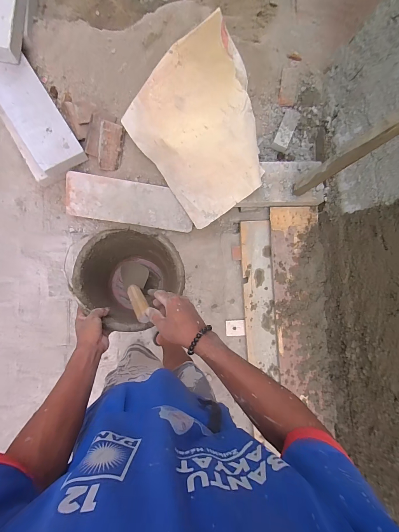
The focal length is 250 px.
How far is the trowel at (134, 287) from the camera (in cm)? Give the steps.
Edge pixels: (139, 262), (138, 321)
Actual span ≈ 14.5 cm
Span in pixels = sqrt((139 - 138)^2 + (321 - 262)^2) = 59 px
Depth = focal length * actual span / span in pixels = 250 * 14.5 / 59 = 61.4 cm
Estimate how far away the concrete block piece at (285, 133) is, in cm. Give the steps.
Edge pixels: (294, 109), (277, 151)
Actual span ≈ 21.8 cm
Span in pixels = sqrt((294 - 277)^2 + (151 - 109)^2) = 45 px
Depth = focal length * actual span / span in pixels = 250 * 21.8 / 45 = 121.1 cm
